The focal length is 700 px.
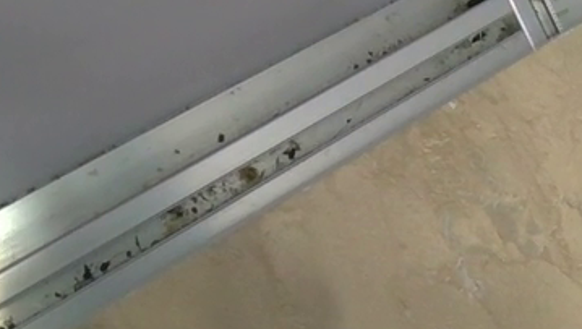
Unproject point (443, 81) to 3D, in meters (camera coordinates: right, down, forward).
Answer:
(0.063, -0.033, 0.285)

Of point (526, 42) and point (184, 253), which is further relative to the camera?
point (526, 42)

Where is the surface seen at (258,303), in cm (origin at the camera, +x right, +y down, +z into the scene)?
(-1.1, 4.9, 24.4)

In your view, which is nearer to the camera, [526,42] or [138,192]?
[138,192]

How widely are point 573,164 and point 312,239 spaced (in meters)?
0.124

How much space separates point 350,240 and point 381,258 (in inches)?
0.56

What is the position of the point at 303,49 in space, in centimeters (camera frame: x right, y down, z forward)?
(0.6, -4.8, 30.0)

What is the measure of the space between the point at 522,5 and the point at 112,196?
0.646 feet

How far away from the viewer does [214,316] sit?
9.38 inches

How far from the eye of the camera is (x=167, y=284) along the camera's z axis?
23.5 cm

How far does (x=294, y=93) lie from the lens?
288 mm

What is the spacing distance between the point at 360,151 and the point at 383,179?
13mm

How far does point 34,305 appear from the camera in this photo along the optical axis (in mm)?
236

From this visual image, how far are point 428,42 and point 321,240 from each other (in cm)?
10.4

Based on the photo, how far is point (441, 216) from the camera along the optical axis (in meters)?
0.270

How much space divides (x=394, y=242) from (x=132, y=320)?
0.099 meters

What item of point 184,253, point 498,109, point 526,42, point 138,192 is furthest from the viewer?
point 526,42

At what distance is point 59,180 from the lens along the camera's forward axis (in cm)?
26.6

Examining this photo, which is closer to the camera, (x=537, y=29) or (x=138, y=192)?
(x=138, y=192)

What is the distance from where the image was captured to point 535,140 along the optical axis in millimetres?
288

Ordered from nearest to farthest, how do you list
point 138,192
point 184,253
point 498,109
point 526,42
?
point 184,253
point 138,192
point 498,109
point 526,42

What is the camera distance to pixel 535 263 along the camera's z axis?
0.922ft

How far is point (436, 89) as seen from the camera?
0.928 feet
